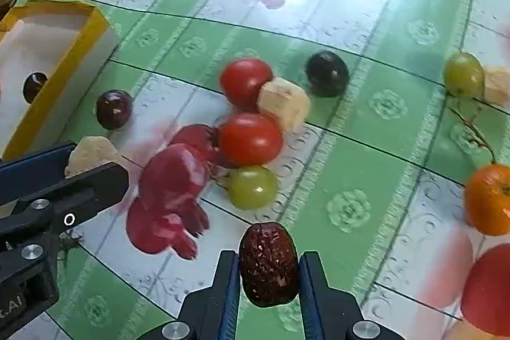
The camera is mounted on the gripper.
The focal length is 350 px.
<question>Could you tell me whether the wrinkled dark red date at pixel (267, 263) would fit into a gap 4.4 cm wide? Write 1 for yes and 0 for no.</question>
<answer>1</answer>
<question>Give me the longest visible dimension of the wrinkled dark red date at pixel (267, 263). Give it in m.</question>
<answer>The longest side of the wrinkled dark red date at pixel (267, 263) is approximately 0.029 m.</answer>
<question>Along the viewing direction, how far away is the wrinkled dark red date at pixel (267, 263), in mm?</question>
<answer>Measured from the camera, the wrinkled dark red date at pixel (267, 263) is 111 mm away.</answer>
